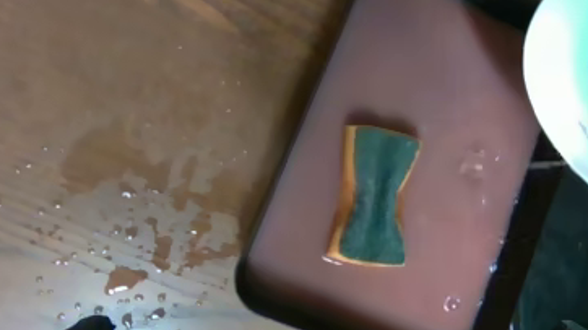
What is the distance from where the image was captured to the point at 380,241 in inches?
13.73

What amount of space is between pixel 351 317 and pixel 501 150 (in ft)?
0.547

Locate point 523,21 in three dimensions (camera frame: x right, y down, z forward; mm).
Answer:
(175, -109, 387)

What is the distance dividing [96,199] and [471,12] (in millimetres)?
299

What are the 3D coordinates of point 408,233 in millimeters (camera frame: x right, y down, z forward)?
(83, 49, 376)

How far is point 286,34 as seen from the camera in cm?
37.5

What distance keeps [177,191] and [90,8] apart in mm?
134

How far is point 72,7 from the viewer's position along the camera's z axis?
1.166 feet

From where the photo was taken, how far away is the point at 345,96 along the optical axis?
0.374 m

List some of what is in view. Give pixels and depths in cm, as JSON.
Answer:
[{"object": "brown tray", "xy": [439, 241], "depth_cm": 37.9}]

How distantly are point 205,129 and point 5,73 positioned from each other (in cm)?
12.9

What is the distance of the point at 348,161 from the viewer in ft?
1.181

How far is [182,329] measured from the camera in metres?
0.356

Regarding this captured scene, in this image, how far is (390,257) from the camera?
13.84 inches

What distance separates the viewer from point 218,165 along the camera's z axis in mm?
364
